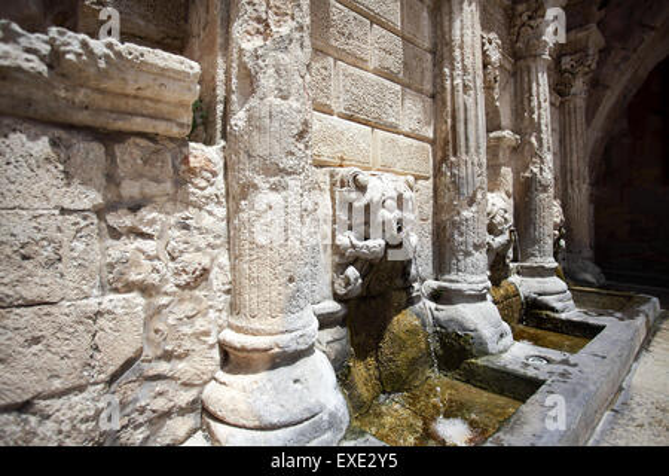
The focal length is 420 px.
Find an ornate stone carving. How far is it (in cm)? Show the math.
Pixel: (373, 234)
Opposite edges: (370, 295), (375, 173)
Size in pixels = sqrt((375 - 370)^2 + (295 - 173)^2) = 122 px
Physical size: about 56.2 cm
Depth = focal length * physical size / size in pixels = 420 * 56.2 / 122 = 193.5 cm
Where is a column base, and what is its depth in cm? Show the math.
Pixel: (277, 405)
Opposite edges: (204, 411), (344, 400)
Size in pixels = sqrt((344 - 204)^2 + (411 - 400)^2) = 140 px
Physical size: about 45.4 cm
Depth = focal length * physical size / size in pixels = 420 * 45.4 / 140 = 136.2 cm
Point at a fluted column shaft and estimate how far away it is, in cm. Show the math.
Pixel: (574, 150)
Opposite edges: (577, 31), (580, 281)
Size in pixels = sqrt((580 - 577)^2 + (281 - 31)^2) = 250 px
Physical size: about 253.4 cm
Depth = focal length * physical size / size in pixels = 420 * 253.4 / 250 = 425.7 cm
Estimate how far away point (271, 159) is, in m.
1.397
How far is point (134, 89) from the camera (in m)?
1.232
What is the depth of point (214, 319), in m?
1.443
